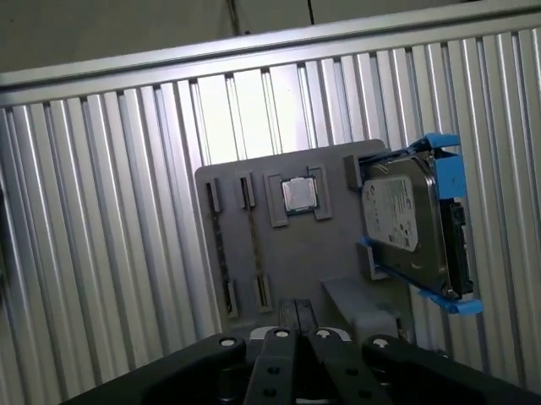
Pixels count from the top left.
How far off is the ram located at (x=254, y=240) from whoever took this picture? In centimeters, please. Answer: Around 36 centimeters
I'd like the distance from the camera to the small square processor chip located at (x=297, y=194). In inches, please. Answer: Around 14 inches
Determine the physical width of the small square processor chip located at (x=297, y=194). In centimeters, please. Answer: Around 3 centimeters
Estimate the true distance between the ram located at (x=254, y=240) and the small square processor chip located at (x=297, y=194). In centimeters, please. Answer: Around 7 centimeters
